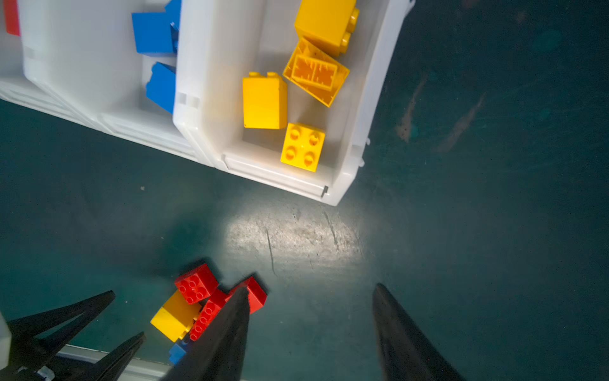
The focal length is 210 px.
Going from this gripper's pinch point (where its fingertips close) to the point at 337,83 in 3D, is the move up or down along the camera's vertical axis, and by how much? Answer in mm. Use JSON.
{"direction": "up", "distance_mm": 131}

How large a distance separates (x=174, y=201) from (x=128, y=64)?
0.455ft

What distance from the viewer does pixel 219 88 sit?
158 mm

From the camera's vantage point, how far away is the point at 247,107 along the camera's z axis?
0.607ft

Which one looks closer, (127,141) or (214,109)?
(214,109)

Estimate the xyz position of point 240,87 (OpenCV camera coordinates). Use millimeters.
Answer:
(-56, -80, 189)

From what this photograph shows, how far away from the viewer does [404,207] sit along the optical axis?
0.220 m

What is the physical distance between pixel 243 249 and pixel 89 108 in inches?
7.51

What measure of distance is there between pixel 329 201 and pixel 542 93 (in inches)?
7.92

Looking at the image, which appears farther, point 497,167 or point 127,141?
point 127,141

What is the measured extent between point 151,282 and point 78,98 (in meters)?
0.220

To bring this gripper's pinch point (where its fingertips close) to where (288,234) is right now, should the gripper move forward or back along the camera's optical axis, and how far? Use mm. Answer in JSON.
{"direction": "forward", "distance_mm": 149}

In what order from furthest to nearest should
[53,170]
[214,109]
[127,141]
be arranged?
[53,170] → [127,141] → [214,109]

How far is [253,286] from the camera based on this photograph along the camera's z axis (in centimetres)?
25.8

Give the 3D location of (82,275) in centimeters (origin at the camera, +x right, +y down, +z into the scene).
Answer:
(-31.3, 12.1, 30.2)

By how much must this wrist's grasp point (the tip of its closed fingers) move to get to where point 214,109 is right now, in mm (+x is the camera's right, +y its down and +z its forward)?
(-67, -103, 65)

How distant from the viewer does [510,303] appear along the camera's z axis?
0.227 m

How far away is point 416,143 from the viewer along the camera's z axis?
204 millimetres

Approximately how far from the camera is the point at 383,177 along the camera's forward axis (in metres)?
0.216

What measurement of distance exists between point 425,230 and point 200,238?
256 millimetres

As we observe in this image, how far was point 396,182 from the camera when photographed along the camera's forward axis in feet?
0.705

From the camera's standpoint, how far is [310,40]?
177 mm

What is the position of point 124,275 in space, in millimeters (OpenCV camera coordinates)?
(-245, 116, 292)

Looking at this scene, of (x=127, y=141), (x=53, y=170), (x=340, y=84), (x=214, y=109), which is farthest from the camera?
(x=53, y=170)

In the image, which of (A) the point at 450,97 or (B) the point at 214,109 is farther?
(A) the point at 450,97

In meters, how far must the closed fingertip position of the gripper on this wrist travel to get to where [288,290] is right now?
0.181

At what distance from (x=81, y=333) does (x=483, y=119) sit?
59.2 cm
